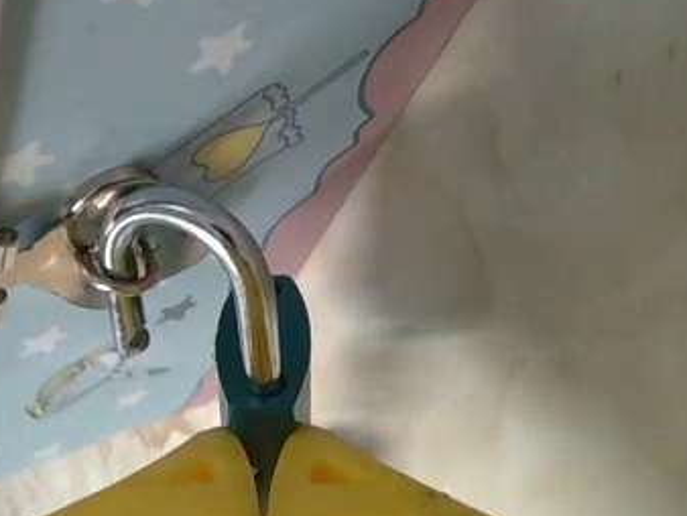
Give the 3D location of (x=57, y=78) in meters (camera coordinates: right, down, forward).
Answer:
(-0.027, -0.017, 0.072)

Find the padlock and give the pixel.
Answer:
(267, 366)

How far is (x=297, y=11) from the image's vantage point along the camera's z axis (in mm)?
82

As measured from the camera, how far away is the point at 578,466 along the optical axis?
10.2 cm

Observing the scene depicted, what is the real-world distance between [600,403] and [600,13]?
4.4 centimetres

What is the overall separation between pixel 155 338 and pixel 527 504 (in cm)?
6.0

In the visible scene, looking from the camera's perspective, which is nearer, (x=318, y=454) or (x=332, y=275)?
(x=318, y=454)

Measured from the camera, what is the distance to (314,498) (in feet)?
0.254

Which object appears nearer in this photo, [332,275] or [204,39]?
[204,39]

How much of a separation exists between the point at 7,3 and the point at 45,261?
0.113 feet

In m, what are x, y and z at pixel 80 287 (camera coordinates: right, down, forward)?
(-0.031, 0.003, 0.092)

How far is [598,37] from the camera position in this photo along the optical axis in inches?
3.40

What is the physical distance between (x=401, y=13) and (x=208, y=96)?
0.025 m

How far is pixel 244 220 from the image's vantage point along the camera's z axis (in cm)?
11.2

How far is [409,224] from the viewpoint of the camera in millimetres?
115

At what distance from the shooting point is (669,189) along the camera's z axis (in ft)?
0.278

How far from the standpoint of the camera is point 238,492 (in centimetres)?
7.8

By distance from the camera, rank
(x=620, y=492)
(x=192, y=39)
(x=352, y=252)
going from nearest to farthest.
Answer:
(x=192, y=39) → (x=620, y=492) → (x=352, y=252)
